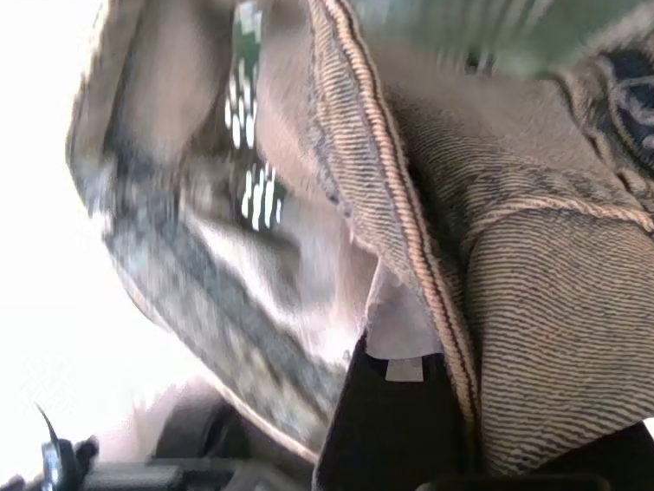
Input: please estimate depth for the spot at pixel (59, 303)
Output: Estimated at 78.8 cm.
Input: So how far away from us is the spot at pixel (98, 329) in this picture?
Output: Around 78.1 cm.
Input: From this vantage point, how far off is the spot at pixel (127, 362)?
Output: About 77.9 cm.
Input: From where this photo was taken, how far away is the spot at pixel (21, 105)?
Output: It's roughly 75.8 cm from the lens.
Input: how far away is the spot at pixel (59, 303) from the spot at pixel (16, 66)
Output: About 30.0 cm apart.
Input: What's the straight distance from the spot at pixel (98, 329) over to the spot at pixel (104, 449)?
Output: I get 16.2 cm.
